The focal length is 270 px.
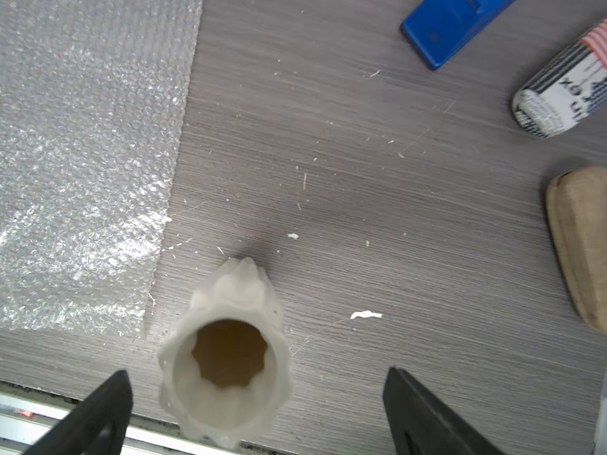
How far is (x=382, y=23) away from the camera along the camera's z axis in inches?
11.95

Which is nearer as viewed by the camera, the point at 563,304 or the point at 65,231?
the point at 65,231

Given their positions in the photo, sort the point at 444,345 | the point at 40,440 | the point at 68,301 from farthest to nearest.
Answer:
the point at 444,345, the point at 68,301, the point at 40,440

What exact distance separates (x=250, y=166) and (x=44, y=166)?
0.699ft

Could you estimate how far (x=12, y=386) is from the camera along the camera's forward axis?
0.755 feet

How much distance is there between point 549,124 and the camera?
0.304 m

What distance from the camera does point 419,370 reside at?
30.0 cm

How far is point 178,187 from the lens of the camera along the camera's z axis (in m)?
0.262

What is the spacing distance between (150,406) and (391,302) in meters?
0.270

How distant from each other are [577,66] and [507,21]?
0.083 m

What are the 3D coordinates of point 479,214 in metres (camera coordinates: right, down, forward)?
(0.186, -0.013, 0.317)

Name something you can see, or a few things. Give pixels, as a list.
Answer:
- vase (227,360)

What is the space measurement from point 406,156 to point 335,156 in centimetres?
7.7

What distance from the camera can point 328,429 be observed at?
0.926 feet

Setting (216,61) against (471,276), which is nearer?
(216,61)

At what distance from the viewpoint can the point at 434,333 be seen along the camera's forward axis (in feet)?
0.996

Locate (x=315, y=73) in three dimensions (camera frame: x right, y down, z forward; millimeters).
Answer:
(10, -153, 289)

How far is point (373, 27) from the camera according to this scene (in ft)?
0.989
